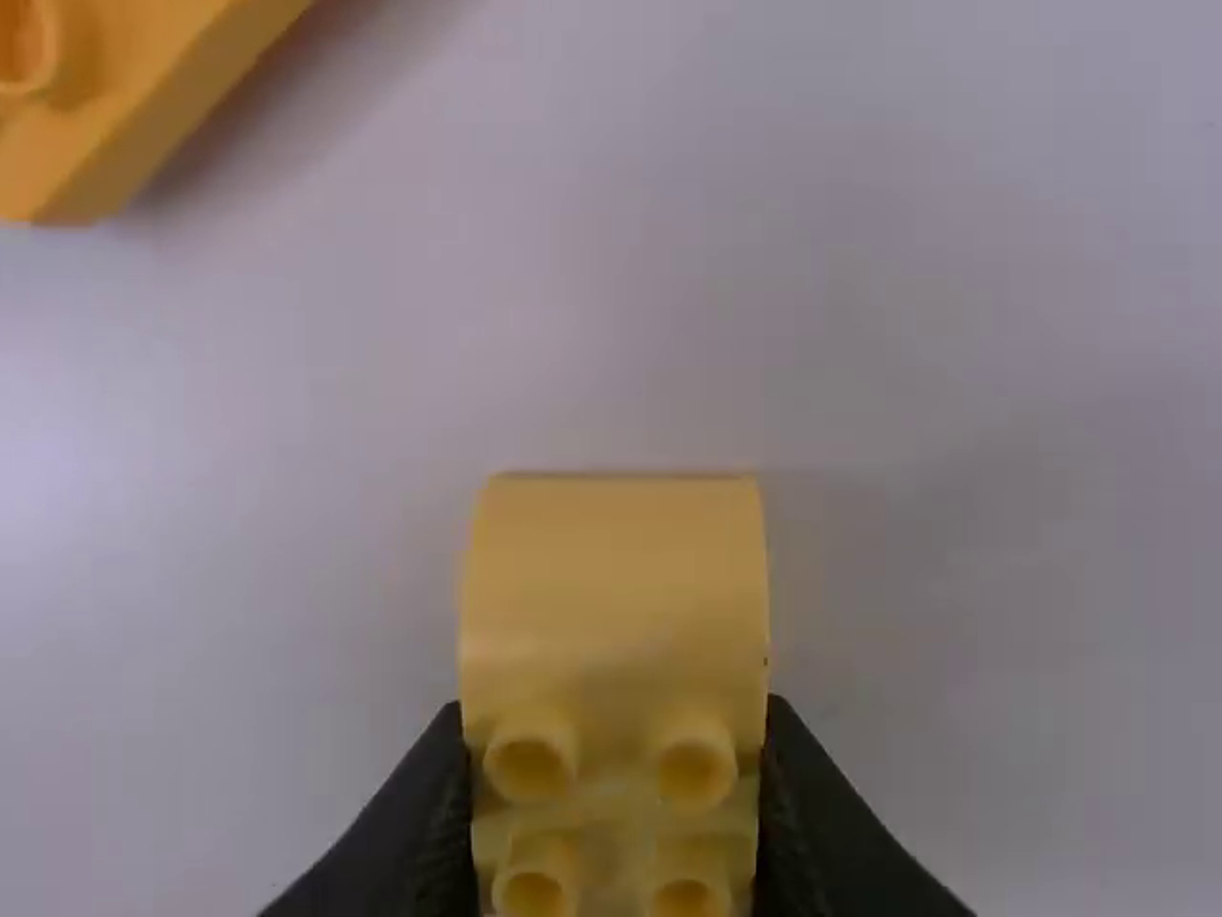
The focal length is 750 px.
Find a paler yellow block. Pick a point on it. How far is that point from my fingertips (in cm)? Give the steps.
Where the fingertips would meet: at (618, 742), depth ≈ 9.5 cm
Paler yellow block: at (613, 631), depth ≈ 7.3 cm
Forward = object depth − fingertip depth = 7.3 − 9.5 = -2.2 cm
Right of the fingertips ≈ -0.1 cm
Down from the fingertips ≈ -1.9 cm
Straight-line distance = √(forward² + right² + down²) = √((-2.2)² + (-0.1)² + (-1.9)²) = 2.9 cm
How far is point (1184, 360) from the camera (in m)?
0.080
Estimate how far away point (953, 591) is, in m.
0.090
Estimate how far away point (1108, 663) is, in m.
0.091
